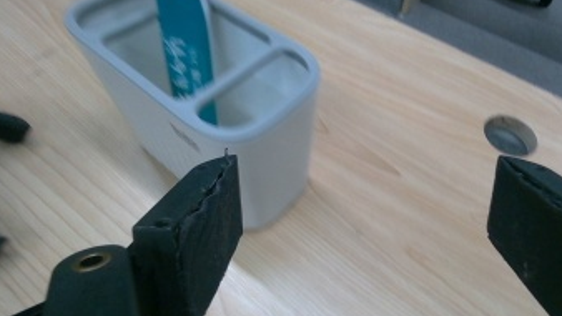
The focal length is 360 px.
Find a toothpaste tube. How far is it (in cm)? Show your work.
Position in the image: (187, 34)
Edges: (159, 27), (209, 22)
Size in the image = √((209 - 159)² + (27 - 22)²) = 50 px
Real size ≈ 2.8 cm
Depth = focal length · real size / size in the image = 360 · 2.8 / 50 = 20.2 cm
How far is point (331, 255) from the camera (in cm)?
25.1
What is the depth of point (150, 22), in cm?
22.4
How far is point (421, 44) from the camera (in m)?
0.41
